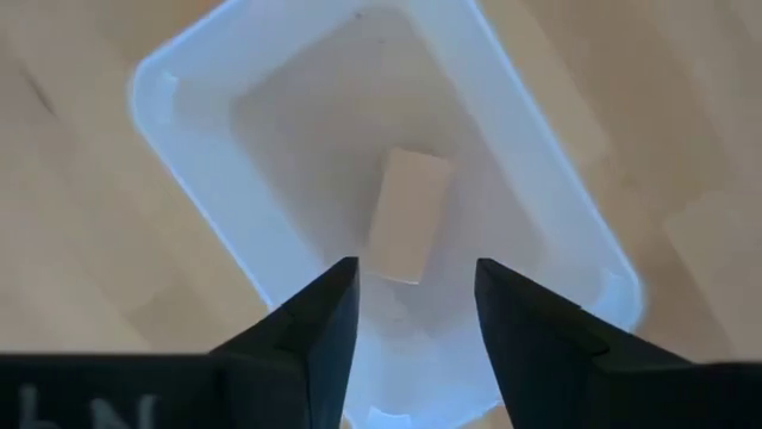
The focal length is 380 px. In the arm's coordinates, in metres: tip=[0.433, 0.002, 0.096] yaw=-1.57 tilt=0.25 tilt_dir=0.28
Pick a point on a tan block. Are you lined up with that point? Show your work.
Tan block: pixel (407, 215)
Spot straight below the gripper: (416, 232)
Gap right in the image ≈ -0.005 m
Gap up in the image ≈ 0.009 m
Image right, in the arm's axes = (cos(yaw), sin(yaw)) = (cos(-1.57), sin(-1.57)) = (0.001, -1.000)
Image up, in the arm's axes = (-sin(yaw), cos(yaw)) = (1.000, 0.001)
Move = gap right · image right + gap up · image up = -0.005 · (0.001, -1.000) + 0.009 · (1.000, 0.001) = (0.009, 0.005) m
Goal = tip + move = (0.433, 0.002) + (0.009, 0.005) = (0.442, 0.007) m
Length of the move = √(0.009² + 0.005²) = 0.010 m
Lined up (within 0.02 m)? 0.010 < 0.02, so yes
